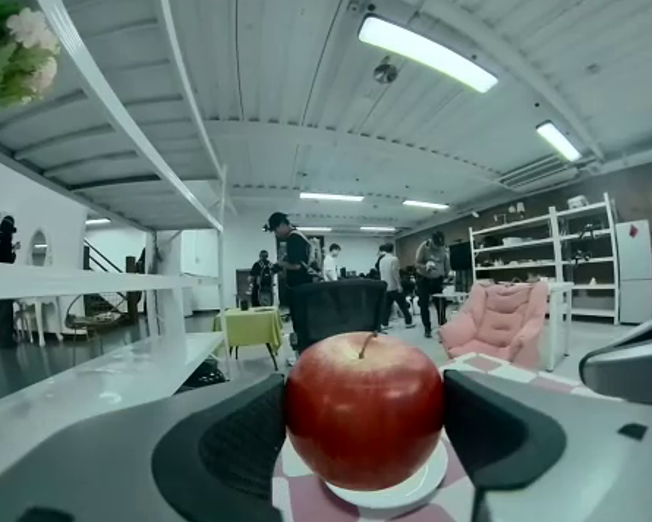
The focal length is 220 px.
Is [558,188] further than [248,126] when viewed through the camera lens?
Yes

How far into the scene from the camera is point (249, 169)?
11.423 ft

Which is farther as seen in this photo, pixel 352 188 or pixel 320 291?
pixel 352 188

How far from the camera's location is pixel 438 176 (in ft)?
11.98

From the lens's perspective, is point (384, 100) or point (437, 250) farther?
point (437, 250)

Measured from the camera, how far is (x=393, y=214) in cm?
506.1

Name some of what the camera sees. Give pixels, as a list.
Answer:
- white plate [394,489]
- apple [364,409]

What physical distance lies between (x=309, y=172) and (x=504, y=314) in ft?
11.33

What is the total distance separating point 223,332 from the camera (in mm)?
1664

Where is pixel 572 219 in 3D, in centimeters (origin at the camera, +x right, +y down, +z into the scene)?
(430.7, -84.1, 245.3)

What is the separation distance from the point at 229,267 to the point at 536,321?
4.89 m

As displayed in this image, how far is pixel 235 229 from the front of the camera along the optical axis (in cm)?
461.4

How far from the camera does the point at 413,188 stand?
429.3 cm

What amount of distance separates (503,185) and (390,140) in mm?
2611

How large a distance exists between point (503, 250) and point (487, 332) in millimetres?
3583

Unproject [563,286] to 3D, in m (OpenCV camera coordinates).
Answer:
(2.143, 0.214, 1.312)

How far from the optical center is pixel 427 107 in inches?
80.34

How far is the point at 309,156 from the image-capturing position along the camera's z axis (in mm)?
3181
